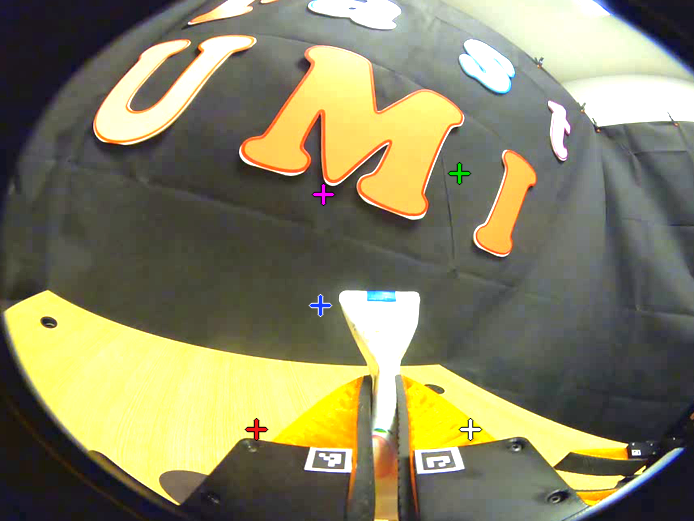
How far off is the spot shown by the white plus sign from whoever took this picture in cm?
7.2cm

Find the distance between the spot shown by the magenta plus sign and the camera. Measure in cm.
44.1cm

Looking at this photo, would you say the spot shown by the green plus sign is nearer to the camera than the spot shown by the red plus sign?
no

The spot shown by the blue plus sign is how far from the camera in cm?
49.1cm

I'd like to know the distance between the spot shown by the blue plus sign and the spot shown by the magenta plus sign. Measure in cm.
23.3cm

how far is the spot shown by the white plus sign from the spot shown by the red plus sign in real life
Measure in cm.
36.1cm

